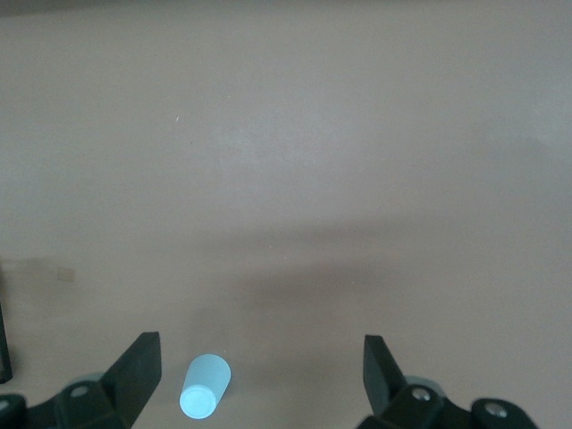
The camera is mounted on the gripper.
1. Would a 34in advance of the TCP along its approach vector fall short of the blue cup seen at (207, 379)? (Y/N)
N
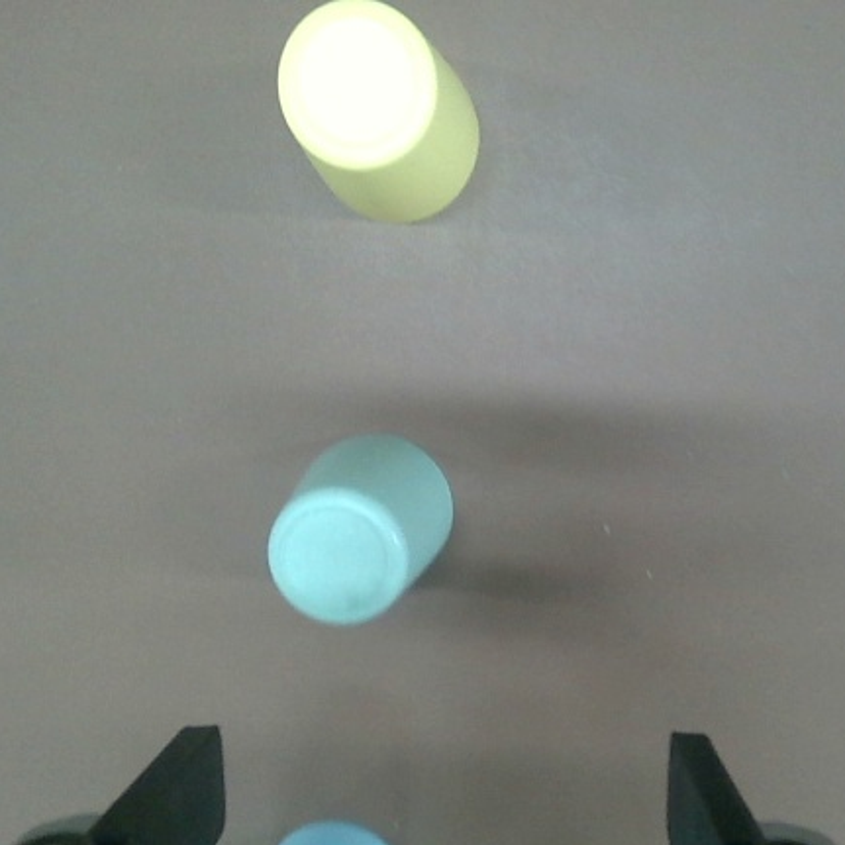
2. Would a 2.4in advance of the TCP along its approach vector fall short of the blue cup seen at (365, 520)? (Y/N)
Y
